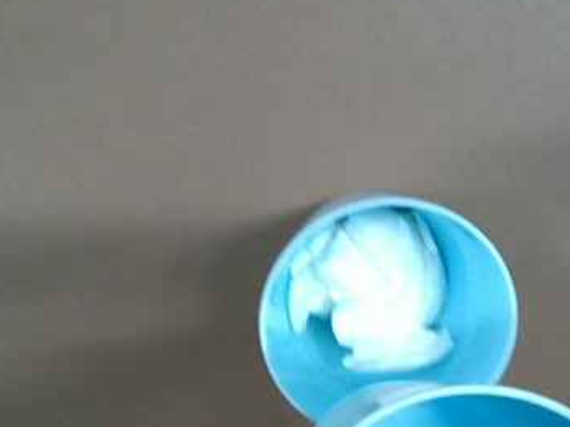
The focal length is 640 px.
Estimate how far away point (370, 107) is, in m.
0.251
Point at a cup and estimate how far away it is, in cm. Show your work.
Position in the image: (316, 360)
Edge pixels: (259, 324), (508, 270)
Size in the image = sqrt((508 - 259)^2 + (324 - 270)^2) = 255 px
Physical size: about 9.7 cm
Depth = focal length * physical size / size in the image = 640 * 9.7 / 255 = 24.3 cm
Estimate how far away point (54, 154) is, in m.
0.249
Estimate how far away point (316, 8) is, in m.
0.241
